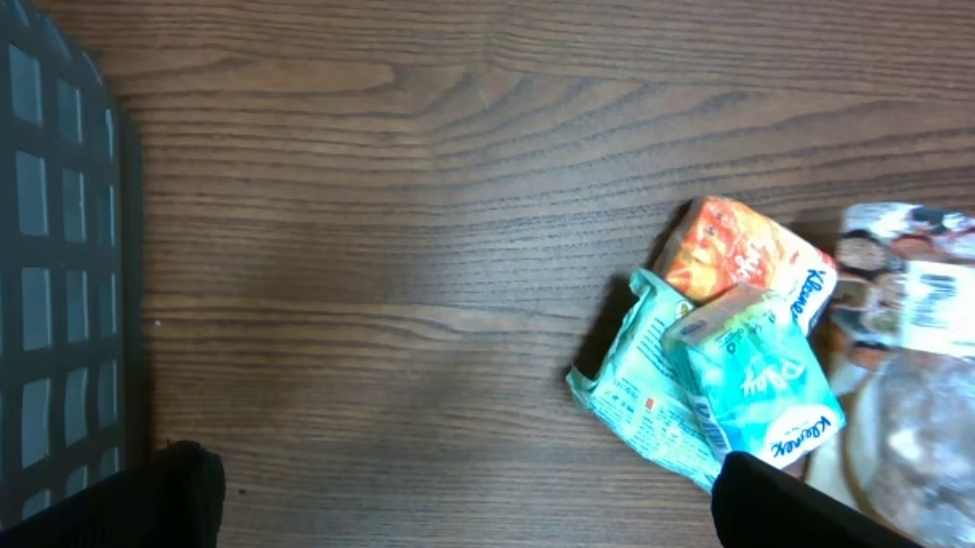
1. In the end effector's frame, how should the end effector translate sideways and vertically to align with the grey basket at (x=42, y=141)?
Move 13.7 centimeters to the left and 4.2 centimeters up.
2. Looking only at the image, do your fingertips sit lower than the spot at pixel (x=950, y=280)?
Yes.
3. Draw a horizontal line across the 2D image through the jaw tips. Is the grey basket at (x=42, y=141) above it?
Yes.
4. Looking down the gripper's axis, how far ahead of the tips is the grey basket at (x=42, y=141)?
Around 10.1 centimeters to go.
